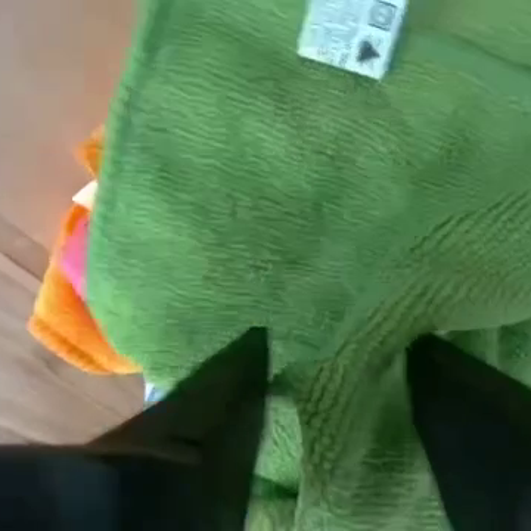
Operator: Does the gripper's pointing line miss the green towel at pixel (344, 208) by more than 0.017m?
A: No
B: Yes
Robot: B
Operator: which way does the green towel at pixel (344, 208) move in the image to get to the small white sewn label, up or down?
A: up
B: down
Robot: A
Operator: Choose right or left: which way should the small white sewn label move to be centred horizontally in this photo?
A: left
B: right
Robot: A
